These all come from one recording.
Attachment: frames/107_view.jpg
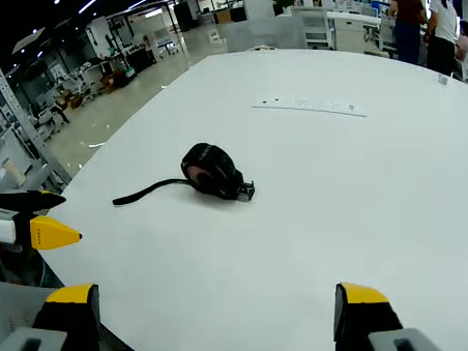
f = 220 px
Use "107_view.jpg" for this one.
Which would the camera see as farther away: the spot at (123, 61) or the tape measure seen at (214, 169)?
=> The spot at (123, 61) is deeper.
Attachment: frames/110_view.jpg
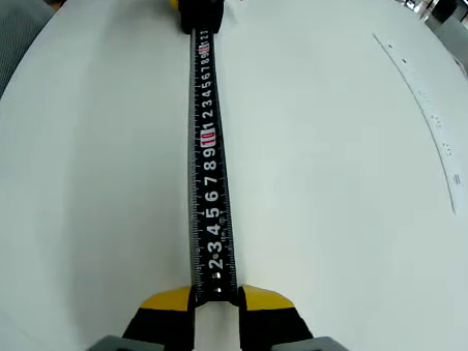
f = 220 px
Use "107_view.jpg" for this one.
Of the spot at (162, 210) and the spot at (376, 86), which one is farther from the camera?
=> The spot at (376, 86), I'd say.
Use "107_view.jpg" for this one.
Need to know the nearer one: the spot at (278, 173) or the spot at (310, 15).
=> The spot at (278, 173) is nearer.
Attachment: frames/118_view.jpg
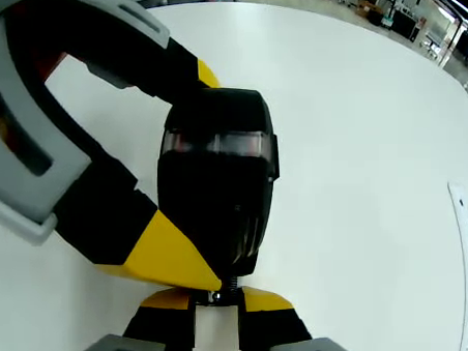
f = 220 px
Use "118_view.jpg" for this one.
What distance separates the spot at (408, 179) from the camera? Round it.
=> Approximately 17 centimetres.
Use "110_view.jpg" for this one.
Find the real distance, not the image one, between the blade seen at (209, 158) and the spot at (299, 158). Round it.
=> The distance is about 7 centimetres.
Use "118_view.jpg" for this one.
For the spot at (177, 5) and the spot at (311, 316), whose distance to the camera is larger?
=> The spot at (177, 5).
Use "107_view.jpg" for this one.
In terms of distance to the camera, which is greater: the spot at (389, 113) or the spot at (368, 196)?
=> The spot at (389, 113) is further away.
